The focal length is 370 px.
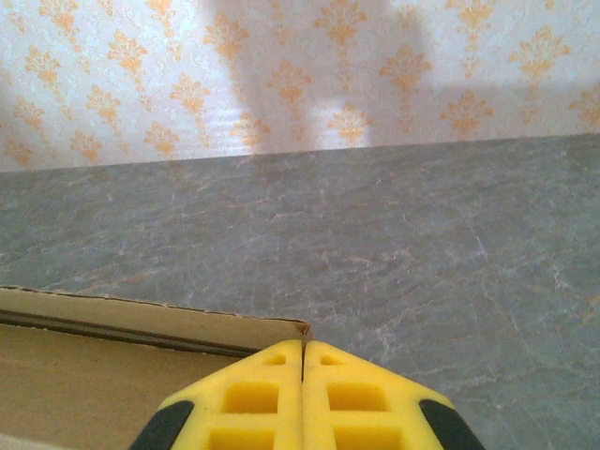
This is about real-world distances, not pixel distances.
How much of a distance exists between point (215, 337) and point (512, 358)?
8.34 inches

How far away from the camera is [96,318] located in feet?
0.410

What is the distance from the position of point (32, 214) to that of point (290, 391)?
1.921 feet

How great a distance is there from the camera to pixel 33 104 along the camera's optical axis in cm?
56.0

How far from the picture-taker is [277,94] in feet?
1.578

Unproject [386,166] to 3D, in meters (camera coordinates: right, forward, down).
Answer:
(0.102, 0.452, -0.069)

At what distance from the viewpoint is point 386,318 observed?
0.277 meters

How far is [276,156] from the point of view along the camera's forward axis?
526 mm

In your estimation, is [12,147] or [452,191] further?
[12,147]

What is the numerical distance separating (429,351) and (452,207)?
169 millimetres

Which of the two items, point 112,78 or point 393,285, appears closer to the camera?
point 393,285

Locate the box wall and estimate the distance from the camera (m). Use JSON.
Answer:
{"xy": [141, 314], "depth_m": 0.116}

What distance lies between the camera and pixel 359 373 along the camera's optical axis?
0.240 feet

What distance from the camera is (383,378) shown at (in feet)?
0.234

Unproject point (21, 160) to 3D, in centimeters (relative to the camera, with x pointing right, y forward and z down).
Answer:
(-49.5, 63.6, -10.7)

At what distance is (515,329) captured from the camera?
252 mm

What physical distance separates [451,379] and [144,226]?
14.22 inches

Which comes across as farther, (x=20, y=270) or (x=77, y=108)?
(x=77, y=108)
